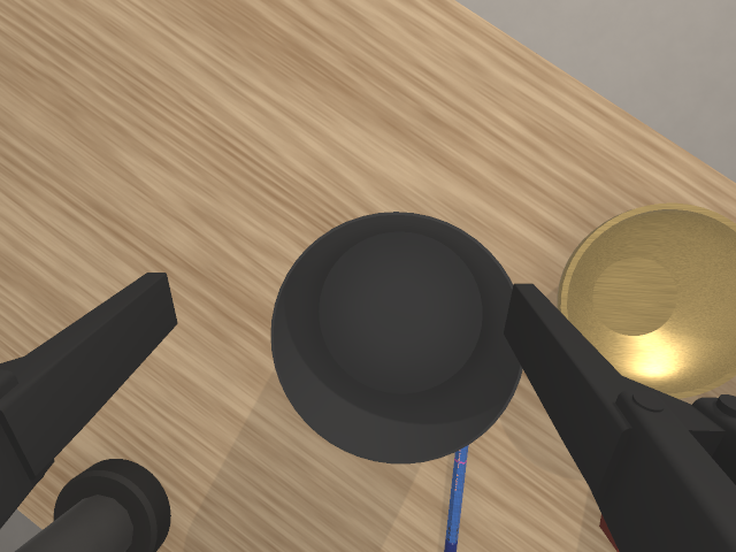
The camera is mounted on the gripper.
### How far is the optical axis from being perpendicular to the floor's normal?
around 83°

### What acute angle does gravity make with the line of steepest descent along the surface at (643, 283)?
around 90°

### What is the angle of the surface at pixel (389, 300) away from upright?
around 90°

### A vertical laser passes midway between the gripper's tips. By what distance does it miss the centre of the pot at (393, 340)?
around 1.2 inches

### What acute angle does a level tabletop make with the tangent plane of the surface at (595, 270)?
around 25°

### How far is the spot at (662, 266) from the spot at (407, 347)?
around 7.2 inches

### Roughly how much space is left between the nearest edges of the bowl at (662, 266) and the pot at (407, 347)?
around 1.5 inches

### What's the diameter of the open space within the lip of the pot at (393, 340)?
around 4.9 inches

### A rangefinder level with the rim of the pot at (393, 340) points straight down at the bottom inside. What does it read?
around 3.3 inches

